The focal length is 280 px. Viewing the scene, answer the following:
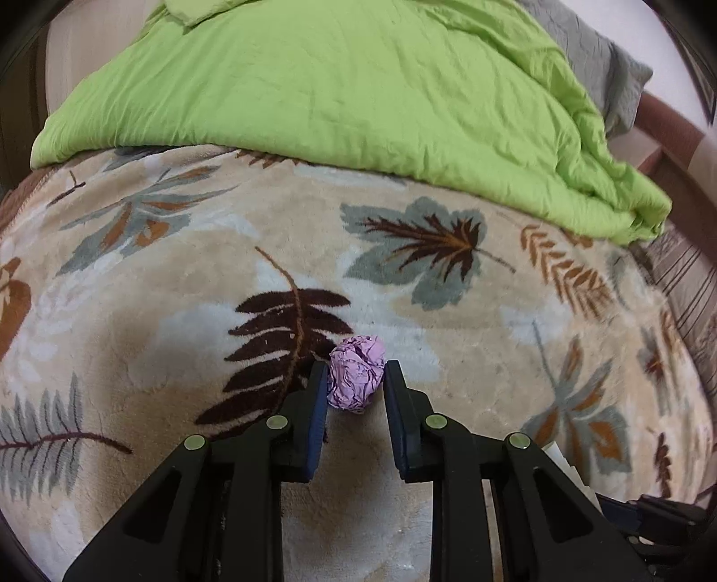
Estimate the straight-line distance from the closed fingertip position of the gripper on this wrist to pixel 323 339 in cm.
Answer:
2.4

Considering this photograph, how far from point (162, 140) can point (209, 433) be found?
30.4 cm

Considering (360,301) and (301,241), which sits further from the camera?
(301,241)

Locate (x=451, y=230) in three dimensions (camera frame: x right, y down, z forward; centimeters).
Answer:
(8.6, -6.2, 23.7)

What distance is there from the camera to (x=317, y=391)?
9.6 cm

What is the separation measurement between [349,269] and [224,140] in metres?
0.21

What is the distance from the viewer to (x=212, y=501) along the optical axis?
2.11 inches

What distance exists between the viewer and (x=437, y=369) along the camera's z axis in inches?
5.67

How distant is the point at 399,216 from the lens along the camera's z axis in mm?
234

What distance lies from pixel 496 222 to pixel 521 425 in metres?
0.22

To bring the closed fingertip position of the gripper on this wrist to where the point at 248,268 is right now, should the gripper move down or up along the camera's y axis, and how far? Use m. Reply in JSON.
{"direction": "up", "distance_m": 0.052}

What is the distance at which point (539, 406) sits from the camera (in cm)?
13.8

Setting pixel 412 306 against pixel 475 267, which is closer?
pixel 412 306

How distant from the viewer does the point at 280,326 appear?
5.41 inches

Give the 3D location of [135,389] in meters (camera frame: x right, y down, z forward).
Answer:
(-0.096, 0.039, 0.085)

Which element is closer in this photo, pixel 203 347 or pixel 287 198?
pixel 203 347

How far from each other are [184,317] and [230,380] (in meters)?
0.04

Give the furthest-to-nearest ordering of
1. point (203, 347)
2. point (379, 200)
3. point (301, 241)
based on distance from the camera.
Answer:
point (379, 200) → point (301, 241) → point (203, 347)

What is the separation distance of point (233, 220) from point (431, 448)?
167mm

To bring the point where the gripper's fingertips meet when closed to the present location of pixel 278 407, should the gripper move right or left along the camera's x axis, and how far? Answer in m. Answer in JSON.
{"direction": "left", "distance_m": 0.035}

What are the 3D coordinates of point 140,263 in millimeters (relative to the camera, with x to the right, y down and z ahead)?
(-117, -19, 114)

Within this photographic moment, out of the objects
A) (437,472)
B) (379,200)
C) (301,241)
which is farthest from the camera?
(379,200)

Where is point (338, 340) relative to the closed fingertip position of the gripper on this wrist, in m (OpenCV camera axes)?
(-0.009, -0.013, 0.011)

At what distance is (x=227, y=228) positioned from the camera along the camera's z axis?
155 mm

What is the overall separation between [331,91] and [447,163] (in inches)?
5.98

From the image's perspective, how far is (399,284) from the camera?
0.18 metres

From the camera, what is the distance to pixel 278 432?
73 mm
